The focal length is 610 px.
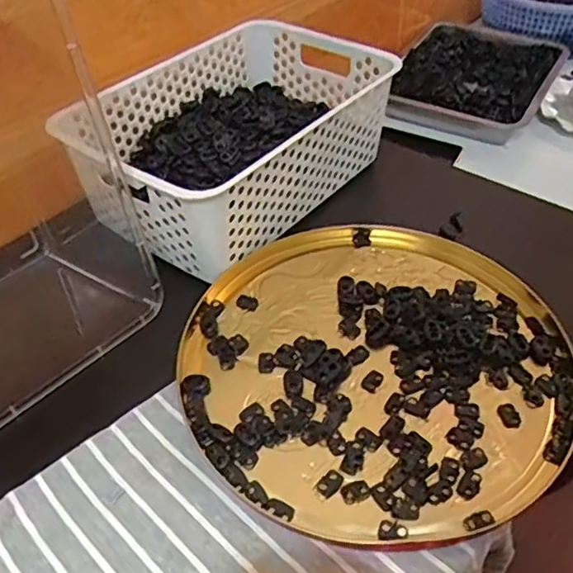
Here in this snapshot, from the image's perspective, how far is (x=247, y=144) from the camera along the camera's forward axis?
635mm

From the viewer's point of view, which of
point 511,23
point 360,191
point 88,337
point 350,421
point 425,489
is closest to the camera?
point 425,489

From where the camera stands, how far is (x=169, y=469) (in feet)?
1.388

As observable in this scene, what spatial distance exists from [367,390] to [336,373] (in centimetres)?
2.7

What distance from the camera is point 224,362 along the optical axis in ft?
1.582

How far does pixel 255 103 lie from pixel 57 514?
0.473 m

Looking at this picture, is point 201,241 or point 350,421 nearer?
point 350,421

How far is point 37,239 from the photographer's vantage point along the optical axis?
22.94 inches

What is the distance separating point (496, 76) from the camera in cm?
104.4

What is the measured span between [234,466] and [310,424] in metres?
0.061

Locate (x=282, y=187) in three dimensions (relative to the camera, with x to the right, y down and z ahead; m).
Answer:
(-0.003, -0.089, 0.552)

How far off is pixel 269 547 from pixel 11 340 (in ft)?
1.163

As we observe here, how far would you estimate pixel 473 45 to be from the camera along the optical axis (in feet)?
3.595

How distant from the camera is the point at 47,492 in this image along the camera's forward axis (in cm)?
41.0

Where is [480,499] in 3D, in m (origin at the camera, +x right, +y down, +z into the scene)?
(0.126, 0.138, 0.399)

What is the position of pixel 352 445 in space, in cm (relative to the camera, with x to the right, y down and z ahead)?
(4.6, 11.0, 42.6)

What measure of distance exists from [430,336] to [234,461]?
180mm

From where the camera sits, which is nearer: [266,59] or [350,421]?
[350,421]

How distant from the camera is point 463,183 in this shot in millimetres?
702

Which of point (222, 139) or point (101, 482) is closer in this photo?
point (101, 482)

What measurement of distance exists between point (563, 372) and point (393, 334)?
0.428 feet

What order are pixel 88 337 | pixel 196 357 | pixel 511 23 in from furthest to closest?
pixel 511 23
pixel 88 337
pixel 196 357

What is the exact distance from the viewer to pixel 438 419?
0.442 meters
